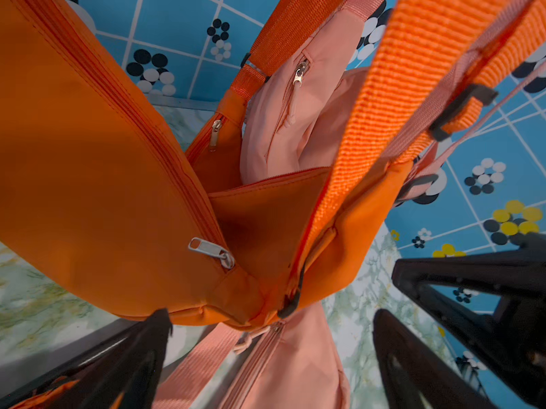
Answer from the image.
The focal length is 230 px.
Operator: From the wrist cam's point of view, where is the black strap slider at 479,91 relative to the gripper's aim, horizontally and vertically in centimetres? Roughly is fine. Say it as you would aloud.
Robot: Eight centimetres right; eight centimetres up.
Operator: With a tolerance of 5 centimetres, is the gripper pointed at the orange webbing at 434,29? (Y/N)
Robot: N.
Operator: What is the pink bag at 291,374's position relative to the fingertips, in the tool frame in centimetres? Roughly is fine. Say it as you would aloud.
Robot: Three centimetres right; twenty-three centimetres down; ten centimetres forward.
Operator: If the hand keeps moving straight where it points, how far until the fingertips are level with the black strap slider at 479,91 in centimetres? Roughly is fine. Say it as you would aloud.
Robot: Three centimetres.
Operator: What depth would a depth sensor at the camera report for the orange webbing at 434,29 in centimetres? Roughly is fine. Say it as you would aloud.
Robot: Six centimetres.
